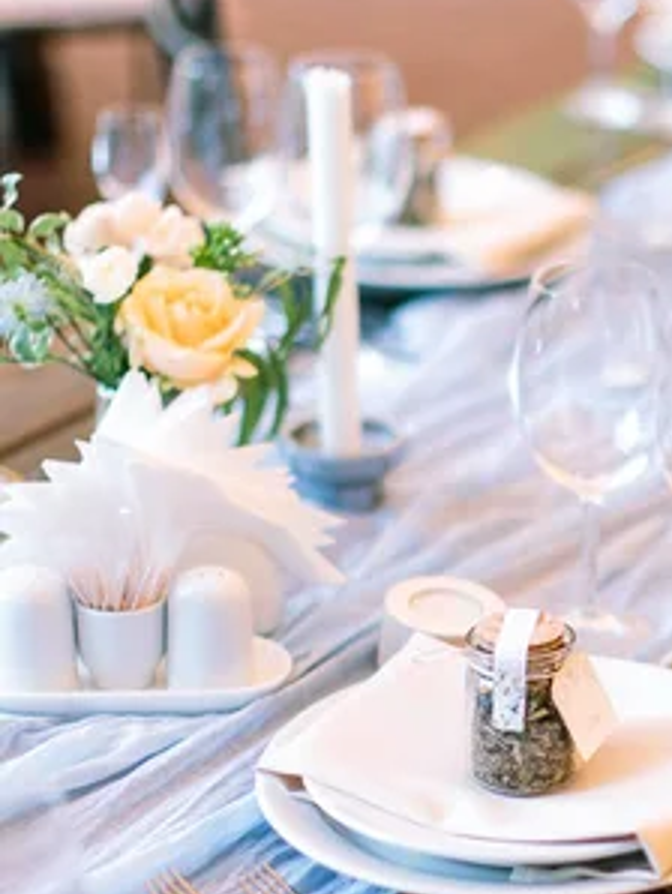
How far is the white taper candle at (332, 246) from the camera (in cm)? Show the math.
Edges: (327, 68), (342, 457)
Physical size: about 27.6 cm
Size in the image = sqrt((342 - 327)^2 + (457 - 68)^2) = 389 px
Focal length: about 2430 px
Distance = focal length * physical size / size in the image = 2430 * 27.6 / 389 = 172.4 cm
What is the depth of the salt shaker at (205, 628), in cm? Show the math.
Edges: (210, 566), (210, 690)
Physical size: about 7.4 cm
Size in the image = 690 - 566 = 124 px
Distance = focal length * physical size / size in the image = 2430 * 7.4 / 124 = 145.0 cm
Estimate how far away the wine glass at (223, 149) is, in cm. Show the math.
Edges: (250, 50), (246, 232)
Physical size: about 15.7 cm
Size in the image = sqrt((250 - 246)^2 + (232 - 50)^2) = 182 px
Distance = focal length * physical size / size in the image = 2430 * 15.7 / 182 = 209.6 cm
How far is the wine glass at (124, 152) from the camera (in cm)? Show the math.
Edges: (116, 106), (115, 198)
Physical size: about 7.9 cm
Size in the image = sqrt((116 - 115)^2 + (198 - 106)^2) = 92 px
Distance = focal length * physical size / size in the image = 2430 * 7.9 / 92 = 208.7 cm
